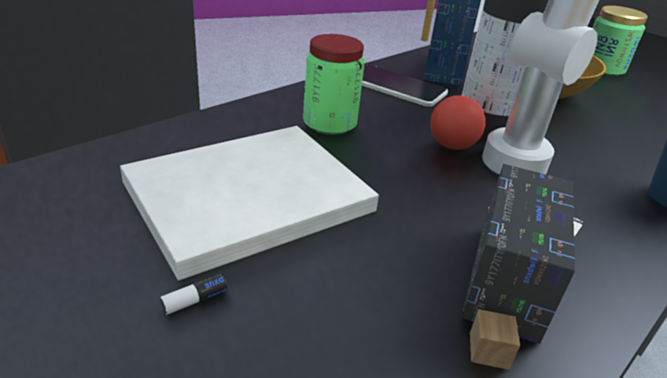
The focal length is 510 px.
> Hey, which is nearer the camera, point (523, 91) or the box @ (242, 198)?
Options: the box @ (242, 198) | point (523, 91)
the box @ (242, 198)
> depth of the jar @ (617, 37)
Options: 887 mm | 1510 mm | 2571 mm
887 mm
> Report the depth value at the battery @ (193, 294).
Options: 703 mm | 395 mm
395 mm
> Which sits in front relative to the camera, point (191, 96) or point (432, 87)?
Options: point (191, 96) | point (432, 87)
point (432, 87)
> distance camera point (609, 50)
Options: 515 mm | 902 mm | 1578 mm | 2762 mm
902 mm
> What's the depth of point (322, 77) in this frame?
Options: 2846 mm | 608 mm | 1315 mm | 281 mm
608 mm
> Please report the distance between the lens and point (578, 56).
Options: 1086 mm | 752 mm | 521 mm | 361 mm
521 mm
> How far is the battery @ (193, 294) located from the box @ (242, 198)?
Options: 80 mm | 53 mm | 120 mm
120 mm
